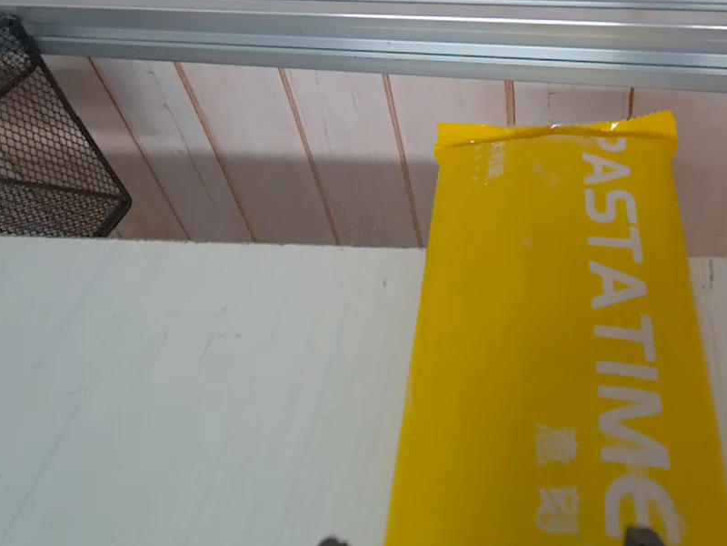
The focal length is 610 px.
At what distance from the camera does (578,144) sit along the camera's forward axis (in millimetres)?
189

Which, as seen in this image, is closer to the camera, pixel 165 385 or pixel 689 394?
pixel 689 394

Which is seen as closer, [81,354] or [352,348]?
[352,348]

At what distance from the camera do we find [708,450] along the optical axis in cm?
13.3

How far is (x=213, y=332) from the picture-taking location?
8.87 inches

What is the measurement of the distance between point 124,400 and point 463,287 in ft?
0.38

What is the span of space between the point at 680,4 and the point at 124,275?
24.7 centimetres

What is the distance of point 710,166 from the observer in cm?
30.6

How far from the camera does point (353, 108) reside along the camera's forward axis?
0.38 metres

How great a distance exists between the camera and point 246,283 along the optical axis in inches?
9.28

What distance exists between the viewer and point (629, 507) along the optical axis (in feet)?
0.41

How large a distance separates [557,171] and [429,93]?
0.18 metres

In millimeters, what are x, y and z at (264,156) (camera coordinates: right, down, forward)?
(-65, -77, 438)

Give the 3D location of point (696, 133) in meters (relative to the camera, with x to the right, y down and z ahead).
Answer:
(0.178, -0.070, 0.295)

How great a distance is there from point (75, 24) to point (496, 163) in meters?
0.26

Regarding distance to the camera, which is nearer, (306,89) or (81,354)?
(81,354)

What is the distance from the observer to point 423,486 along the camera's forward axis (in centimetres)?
14.6
